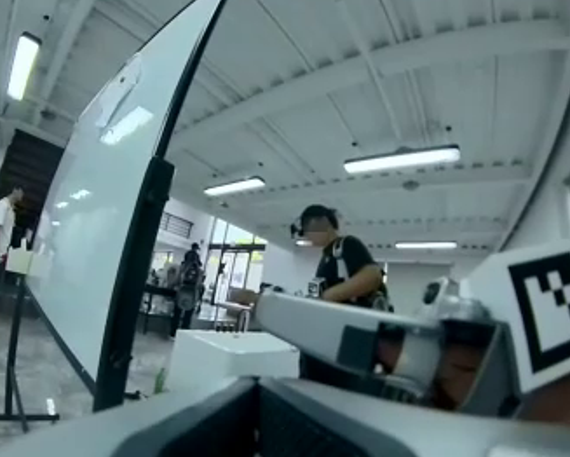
(1) Estimate how far from the lens the surface at column 230, row 84 is. Round it.
Solution: 2.3 meters
(2) The surface at column 285, row 278 is how far from the camera? Round it.
Solution: 5.2 meters
(3) In this picture, how far from the camera is the surface at column 447, row 356? Round it.
Solution: 0.1 meters
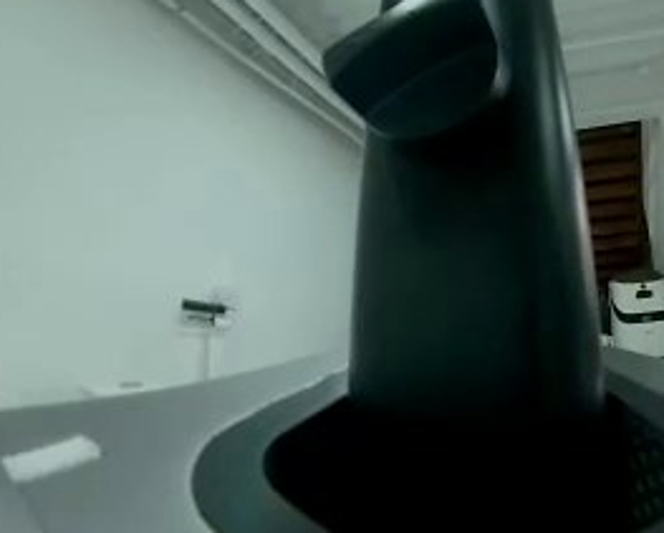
(4) Estimate how far from the lens the surface at column 311, row 54 is. Round it.
Solution: 2.1 meters
(5) The surface at column 311, row 306 is how far from the camera? Round it.
Solution: 2.7 meters
(6) In this picture, how far from the camera is the surface at column 198, row 185? Round it.
Solution: 2.1 meters
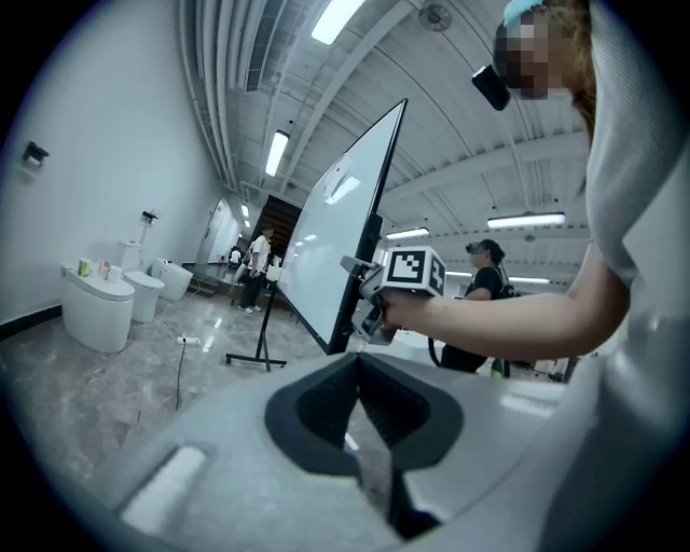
(7) Estimate how far from the lens the surface at column 283, row 309 is. Round it.
Solution: 3.6 meters
(8) The surface at column 404, row 303 is how far from the camera? Round it.
Solution: 0.2 meters
(9) In this picture, how far from the camera is the surface at column 466, row 262? Round it.
Solution: 4.5 meters
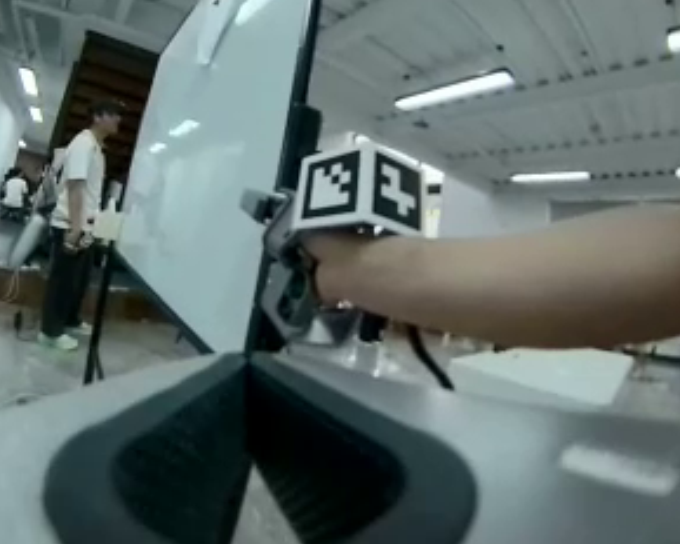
(10) Estimate how far from the lens the surface at column 464, row 8 is. Round it.
Solution: 2.1 meters
(11) The surface at column 438, row 111 is how far from the camera? Round it.
Solution: 3.8 meters
(12) In this picture, how far from the camera is the surface at column 450, row 198? Round it.
Solution: 5.6 meters
